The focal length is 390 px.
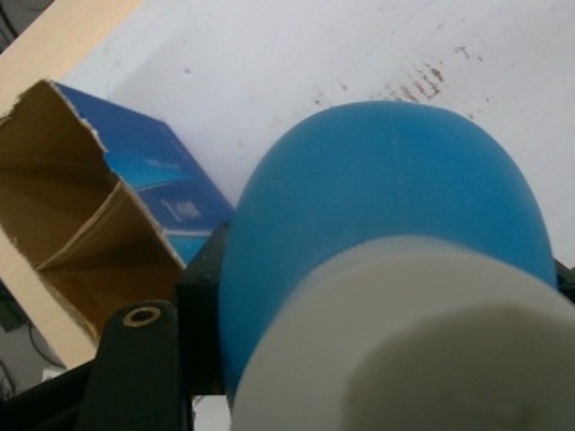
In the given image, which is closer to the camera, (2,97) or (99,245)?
(99,245)

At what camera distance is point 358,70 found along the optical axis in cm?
40.0

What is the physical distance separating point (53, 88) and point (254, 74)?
0.638 feet

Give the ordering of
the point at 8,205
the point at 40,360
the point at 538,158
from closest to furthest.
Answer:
the point at 8,205, the point at 538,158, the point at 40,360

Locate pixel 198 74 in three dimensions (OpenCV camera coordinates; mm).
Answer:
(-97, -155, 440)

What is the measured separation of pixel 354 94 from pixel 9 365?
1509 millimetres

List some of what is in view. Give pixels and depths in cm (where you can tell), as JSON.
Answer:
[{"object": "blue shoulder", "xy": [392, 196], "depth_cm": 7.9}, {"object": "box", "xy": [78, 216]}]

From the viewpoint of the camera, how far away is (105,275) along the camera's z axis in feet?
1.16

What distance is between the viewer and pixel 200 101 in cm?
44.2

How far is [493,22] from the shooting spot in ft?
1.21

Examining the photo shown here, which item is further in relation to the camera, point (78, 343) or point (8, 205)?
point (78, 343)

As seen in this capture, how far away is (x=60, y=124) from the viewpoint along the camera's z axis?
34.8 cm

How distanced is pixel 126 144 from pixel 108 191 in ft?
0.48

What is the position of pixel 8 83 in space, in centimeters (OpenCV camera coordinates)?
(-33.9, -16.1, 50.7)

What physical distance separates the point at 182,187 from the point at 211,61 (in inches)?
6.31

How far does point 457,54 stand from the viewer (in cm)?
37.8

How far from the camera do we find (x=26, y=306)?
1.756 ft

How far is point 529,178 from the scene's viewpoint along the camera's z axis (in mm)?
370
